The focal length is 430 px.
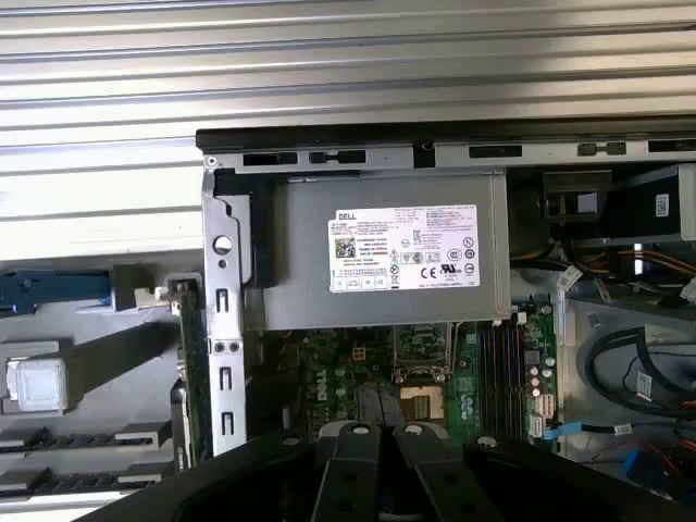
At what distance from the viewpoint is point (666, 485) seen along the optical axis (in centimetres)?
32.1

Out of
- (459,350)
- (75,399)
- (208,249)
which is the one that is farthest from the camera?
(459,350)

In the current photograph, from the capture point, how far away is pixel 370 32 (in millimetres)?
377

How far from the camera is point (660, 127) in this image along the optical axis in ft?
0.704

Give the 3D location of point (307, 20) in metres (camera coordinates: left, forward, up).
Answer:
(0.037, 0.377, 0.217)

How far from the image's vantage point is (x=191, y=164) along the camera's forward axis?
1.236 ft

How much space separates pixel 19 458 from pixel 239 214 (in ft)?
1.112

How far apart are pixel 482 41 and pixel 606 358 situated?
30.3 cm

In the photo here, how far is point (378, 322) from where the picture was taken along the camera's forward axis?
0.225 m

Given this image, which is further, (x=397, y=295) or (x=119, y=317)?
(x=119, y=317)

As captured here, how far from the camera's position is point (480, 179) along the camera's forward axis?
22.5 cm

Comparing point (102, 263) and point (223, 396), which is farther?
point (102, 263)

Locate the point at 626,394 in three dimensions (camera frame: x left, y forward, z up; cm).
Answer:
(-24.8, 37.9, -11.4)

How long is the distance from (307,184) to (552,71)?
286 mm

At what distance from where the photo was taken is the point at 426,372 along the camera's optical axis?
36.2cm

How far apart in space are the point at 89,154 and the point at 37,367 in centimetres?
21.7

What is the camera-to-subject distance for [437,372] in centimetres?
36.5
